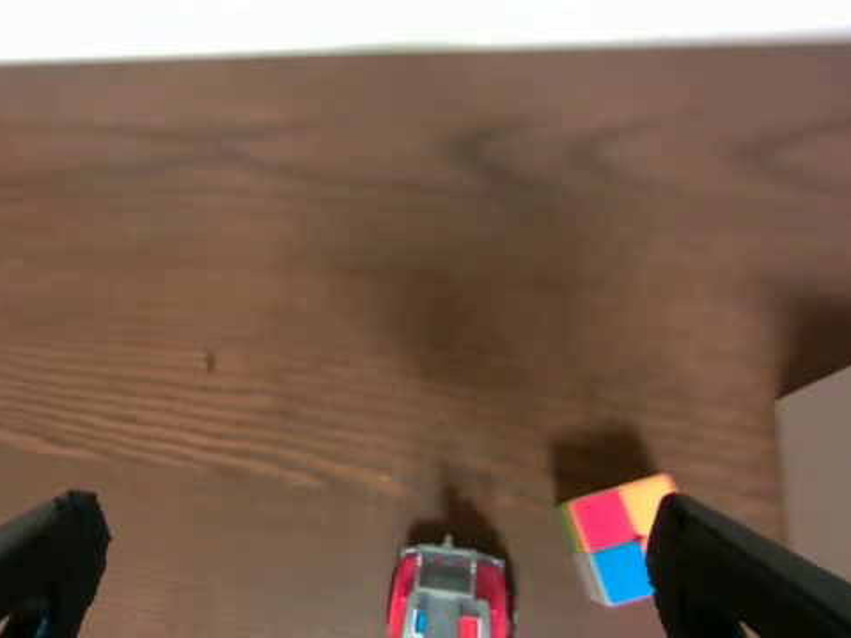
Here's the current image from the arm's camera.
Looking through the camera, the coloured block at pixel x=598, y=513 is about 0.279 m away.
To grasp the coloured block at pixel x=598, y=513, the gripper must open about 0.026 m.
